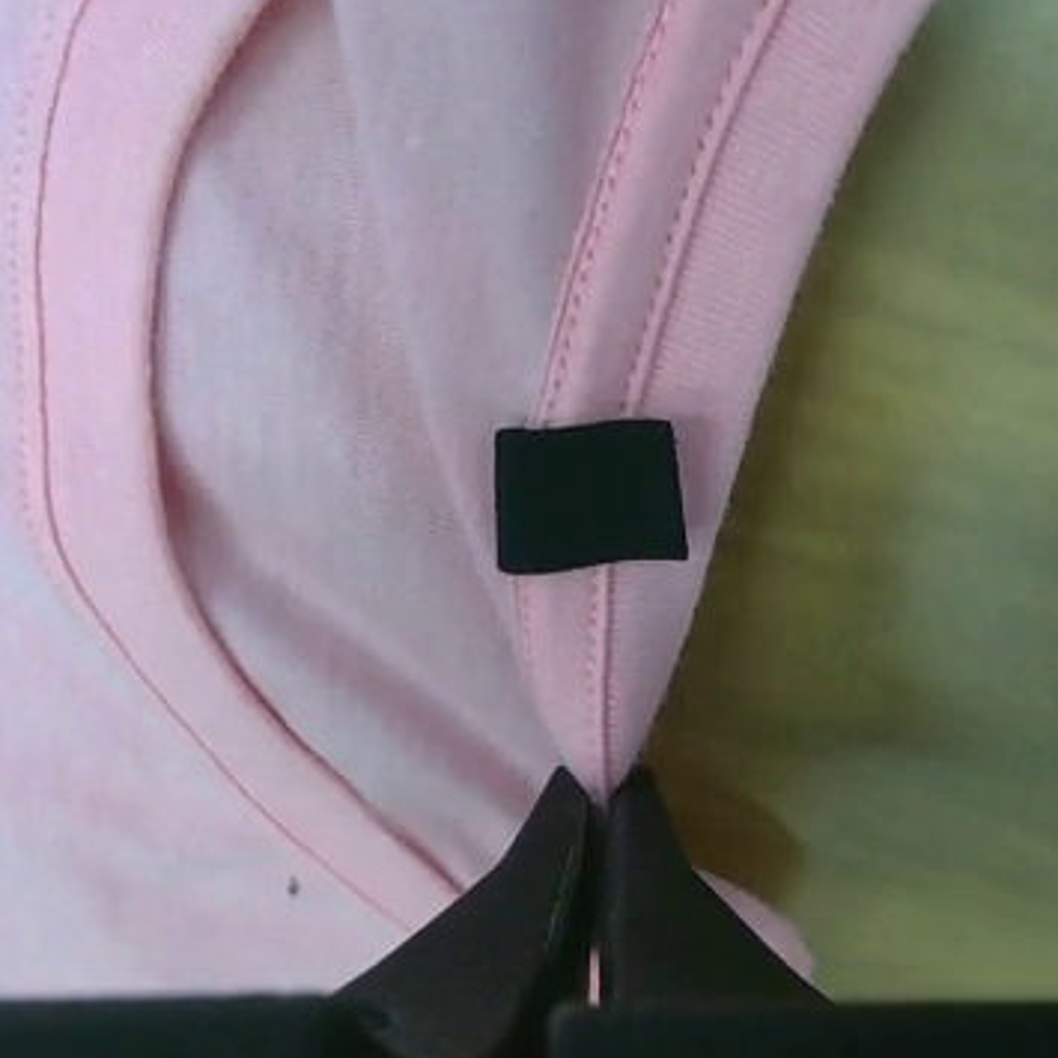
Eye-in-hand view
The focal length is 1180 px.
- Of the left or right border of the picture, which does the pink t-shirt located at [144, 257] sit nearer to?
= left
- If the pink t-shirt located at [144, 257] were dragged vertically to the bottom of the photo, would the bottom-left quarter contain it?
= yes
